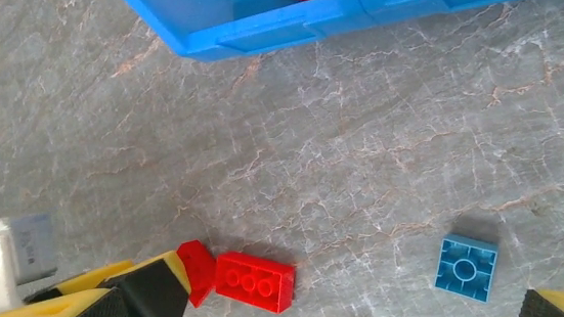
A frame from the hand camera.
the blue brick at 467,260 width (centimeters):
3.2
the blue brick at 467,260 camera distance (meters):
0.239
